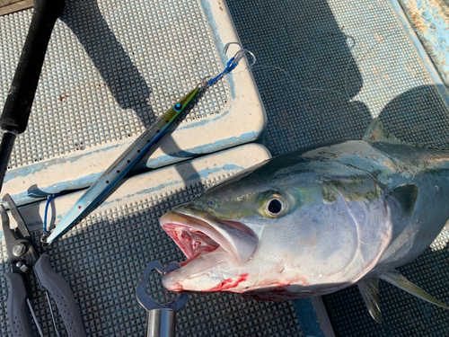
In camera coordinates, the metal jig lure has a depth of 365 mm.
